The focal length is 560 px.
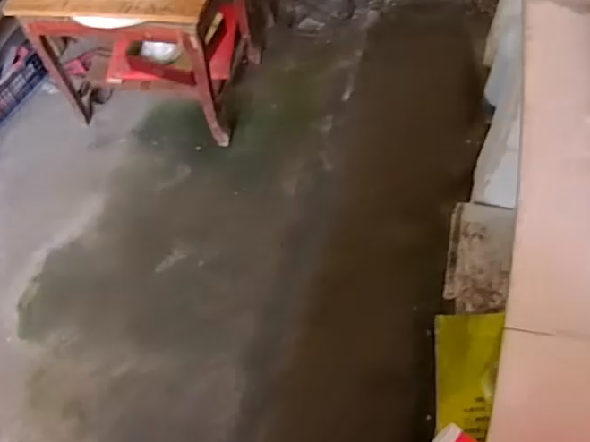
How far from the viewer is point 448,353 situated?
4.219 ft

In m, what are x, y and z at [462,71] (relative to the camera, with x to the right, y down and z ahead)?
(0.539, -0.477, 1.686)

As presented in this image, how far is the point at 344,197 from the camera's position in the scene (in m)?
1.571

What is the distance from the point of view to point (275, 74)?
5.851 ft

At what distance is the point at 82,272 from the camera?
1.529m

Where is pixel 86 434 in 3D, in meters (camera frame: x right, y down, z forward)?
(-0.553, 0.575, 1.324)

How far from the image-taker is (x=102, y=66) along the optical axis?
172.0 cm

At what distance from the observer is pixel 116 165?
1648mm

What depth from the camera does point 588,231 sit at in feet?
2.066

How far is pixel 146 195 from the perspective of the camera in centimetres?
160.5

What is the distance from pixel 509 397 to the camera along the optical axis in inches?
22.96

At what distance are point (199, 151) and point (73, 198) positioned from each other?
0.418 m

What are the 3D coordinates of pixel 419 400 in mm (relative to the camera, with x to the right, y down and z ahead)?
(298, 443, 1280)
